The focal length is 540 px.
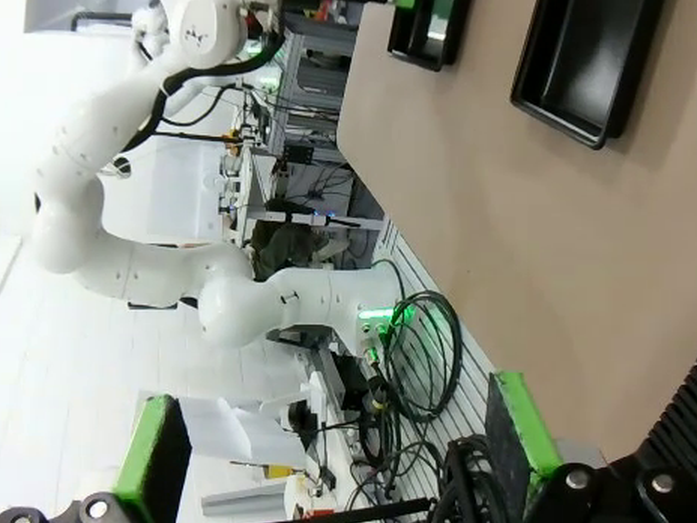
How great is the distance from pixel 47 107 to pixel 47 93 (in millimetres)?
103

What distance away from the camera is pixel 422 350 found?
97.8 cm

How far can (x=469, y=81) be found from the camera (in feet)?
1.98

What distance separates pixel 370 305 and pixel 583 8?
728 mm

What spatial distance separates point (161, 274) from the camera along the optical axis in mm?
933

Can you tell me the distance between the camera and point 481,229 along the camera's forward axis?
1.885 feet

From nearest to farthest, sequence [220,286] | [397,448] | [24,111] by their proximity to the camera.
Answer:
[220,286], [397,448], [24,111]

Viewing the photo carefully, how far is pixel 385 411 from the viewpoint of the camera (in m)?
1.06

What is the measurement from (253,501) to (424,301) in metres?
1.01

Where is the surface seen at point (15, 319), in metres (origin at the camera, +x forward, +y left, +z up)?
(3.152, 2.213, -0.389)

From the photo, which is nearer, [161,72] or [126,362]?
[161,72]

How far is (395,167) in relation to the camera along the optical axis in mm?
797

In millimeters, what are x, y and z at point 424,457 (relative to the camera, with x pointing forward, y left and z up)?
(934, -135, -353)

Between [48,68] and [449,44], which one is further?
[48,68]

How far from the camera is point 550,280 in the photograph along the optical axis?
46.0cm

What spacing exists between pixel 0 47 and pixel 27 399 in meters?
2.51

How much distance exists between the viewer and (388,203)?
2.672 feet

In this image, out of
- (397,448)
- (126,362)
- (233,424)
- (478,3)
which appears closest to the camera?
(478,3)

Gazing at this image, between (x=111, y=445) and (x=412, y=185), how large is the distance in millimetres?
2567

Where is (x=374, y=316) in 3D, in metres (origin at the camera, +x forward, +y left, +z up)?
(1.040, -0.050, -0.105)

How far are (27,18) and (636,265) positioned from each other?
427.4 centimetres

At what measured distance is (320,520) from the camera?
0.76 m

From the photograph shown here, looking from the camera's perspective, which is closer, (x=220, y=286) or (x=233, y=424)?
(x=220, y=286)
